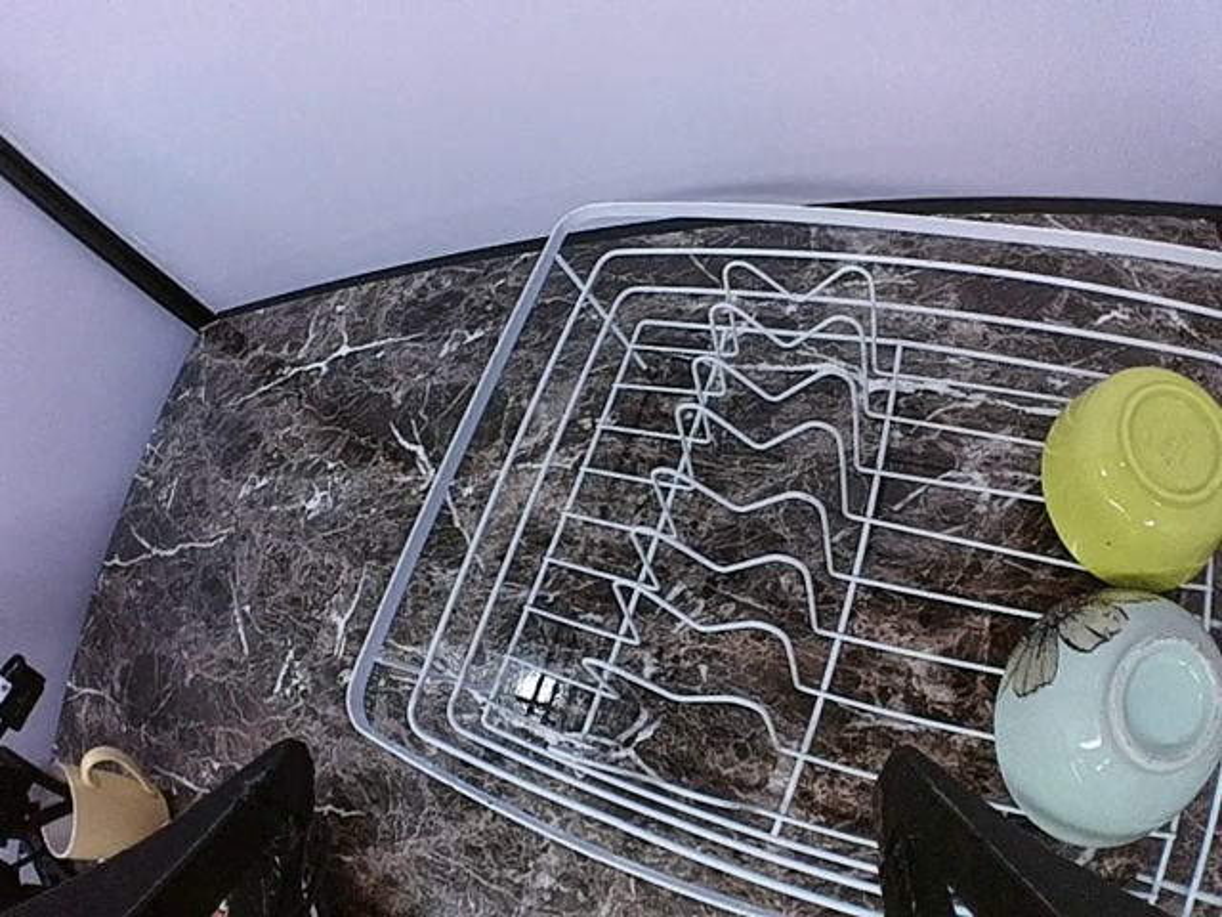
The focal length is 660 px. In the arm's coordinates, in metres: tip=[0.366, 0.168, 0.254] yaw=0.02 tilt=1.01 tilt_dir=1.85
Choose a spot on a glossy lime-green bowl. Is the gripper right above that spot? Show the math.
Glossy lime-green bowl: at (1131, 469)
Spot straight below the gripper: (783, 785)
Offset right in the image ≈ 0.183 m
Offset up in the image ≈ 0.101 m
Image right, in the arm's axes = (cos(yaw), sin(yaw)) = (cos(0.02), sin(0.02)) = (1.000, 0.020)
Image up, in the arm's axes = (-sin(yaw), cos(yaw)) = (-0.020, 1.000)
Move = offset right * image right + offset up * image up = 0.183 * (1.000, 0.020) + 0.101 * (-0.020, 1.000) = (0.181, 0.105) m
Target = tip + move = (0.366, 0.168) + (0.181, 0.105) = (0.547, 0.273) m
Length of the move = sqrt(0.181^2 + 0.105^2) = 0.209 m
Lined up (within 0.02 m)? 0.209 >= 0.02, so no
